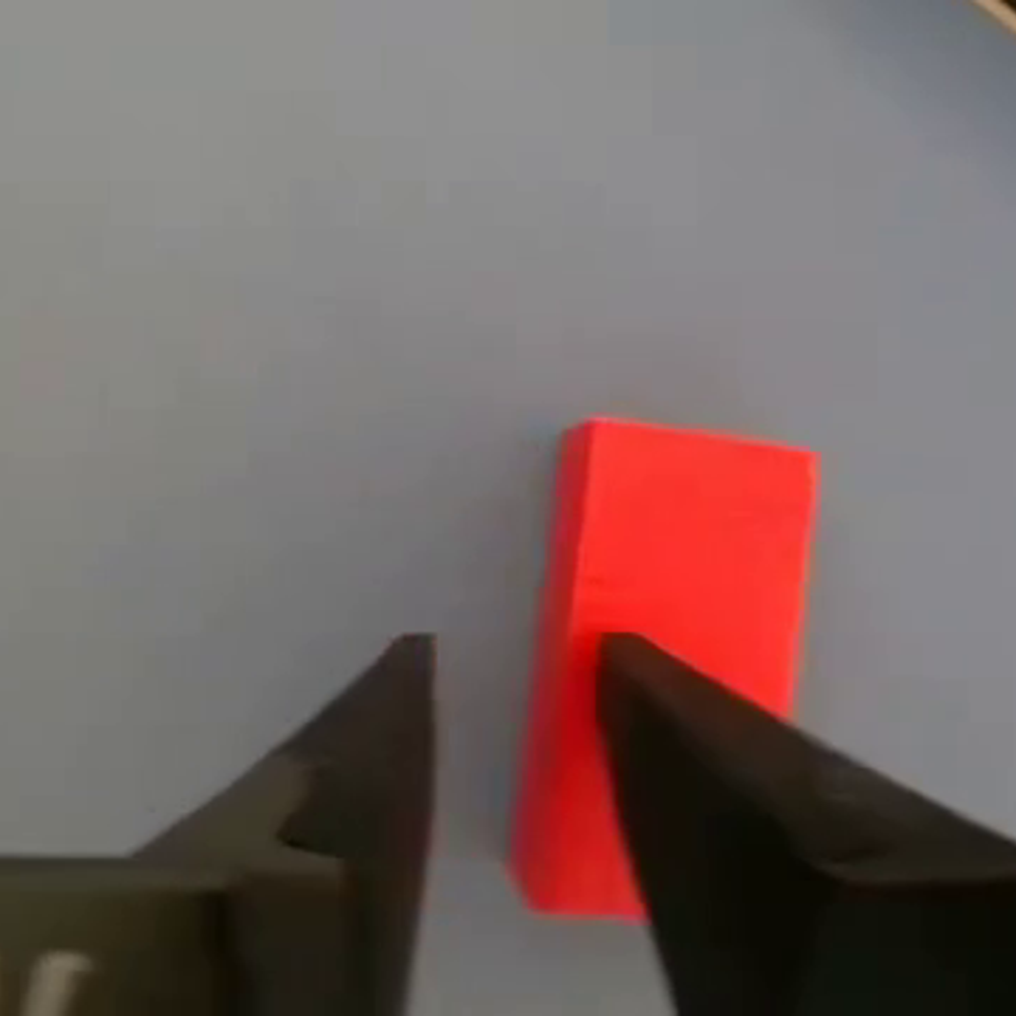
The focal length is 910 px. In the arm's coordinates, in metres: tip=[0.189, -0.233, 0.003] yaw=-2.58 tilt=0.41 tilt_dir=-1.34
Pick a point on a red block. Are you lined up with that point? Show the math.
Red block: at (687, 506)
Spot straight below the gripper: (517, 665)
Offset right in the picture: about 0.017 m
Offset up in the picture: about 0.019 m
Picture right, in the arm's axes = (cos(yaw), sin(yaw)) = (cos(-2.58), sin(-2.58)) = (-0.846, -0.533)
Picture up, in the arm's axes = (-sin(yaw), cos(yaw)) = (0.533, -0.846)
Move = offset right * picture right + offset up * picture up = 0.017 * (-0.846, -0.533) + 0.019 * (0.533, -0.846) = (-0.004, -0.025) m
New position = tip + move = (0.189, -0.233) + (-0.004, -0.025) = (0.185, -0.258) m
Distance to move = sqrt((-0.004)^2 + (-0.025)^2) = 0.025 m
Lined up (within 0.02 m)? 0.025 >= 0.02, so no
